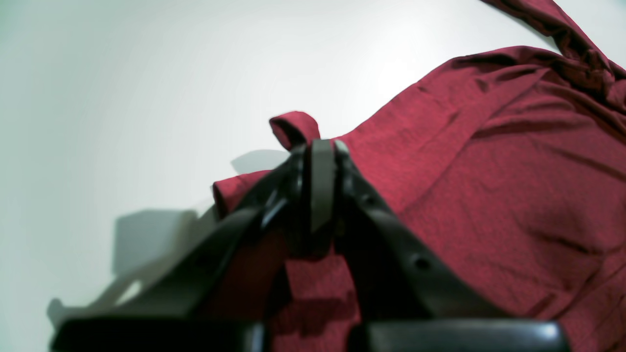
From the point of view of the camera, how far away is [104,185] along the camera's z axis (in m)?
0.162

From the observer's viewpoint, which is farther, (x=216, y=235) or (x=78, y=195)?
(x=78, y=195)

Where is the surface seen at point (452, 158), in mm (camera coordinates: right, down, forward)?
(107, -16, 211)

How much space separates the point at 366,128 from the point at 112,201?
17.9cm

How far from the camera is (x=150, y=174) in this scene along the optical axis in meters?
0.170

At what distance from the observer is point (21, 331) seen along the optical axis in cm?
12.7

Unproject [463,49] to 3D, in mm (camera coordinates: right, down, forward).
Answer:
(159, -142, 290)

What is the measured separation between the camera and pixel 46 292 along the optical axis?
0.446ft

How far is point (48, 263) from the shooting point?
0.141 m

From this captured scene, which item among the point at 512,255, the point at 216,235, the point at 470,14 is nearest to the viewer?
the point at 216,235

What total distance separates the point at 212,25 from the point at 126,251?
0.635 feet

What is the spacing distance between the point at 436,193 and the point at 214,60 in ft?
0.671

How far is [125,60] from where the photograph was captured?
20.0 cm

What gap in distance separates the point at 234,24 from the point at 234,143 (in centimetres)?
12.2

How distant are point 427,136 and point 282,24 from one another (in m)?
0.167

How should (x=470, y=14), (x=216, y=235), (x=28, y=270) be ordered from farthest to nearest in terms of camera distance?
1. (x=470, y=14)
2. (x=28, y=270)
3. (x=216, y=235)

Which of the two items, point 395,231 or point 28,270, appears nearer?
point 395,231

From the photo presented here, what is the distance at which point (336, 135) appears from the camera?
0.208 meters

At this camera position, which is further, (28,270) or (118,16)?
(118,16)

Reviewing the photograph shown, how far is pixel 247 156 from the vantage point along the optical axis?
18.9 centimetres

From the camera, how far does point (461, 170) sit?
215 millimetres

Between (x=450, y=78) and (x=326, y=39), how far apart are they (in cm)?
12.3

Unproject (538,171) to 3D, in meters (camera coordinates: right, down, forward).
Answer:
(0.193, -0.007, 0.232)
